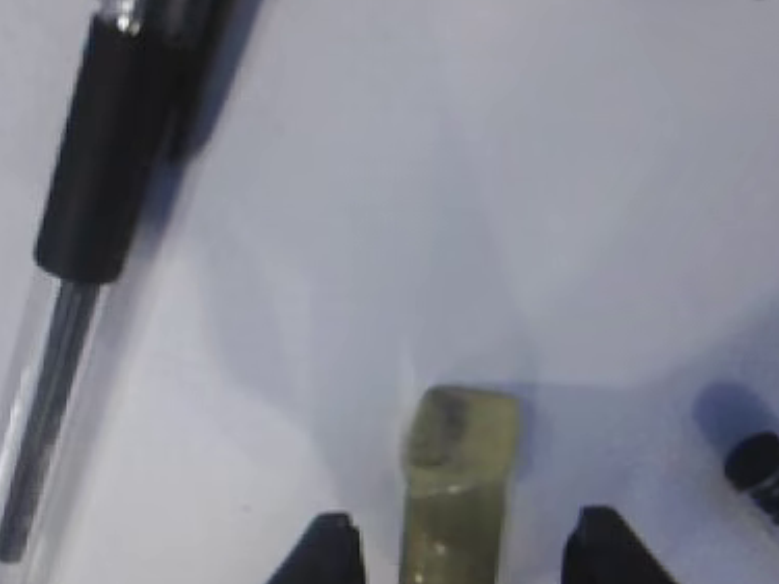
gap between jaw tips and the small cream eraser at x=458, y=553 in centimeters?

0.7 cm

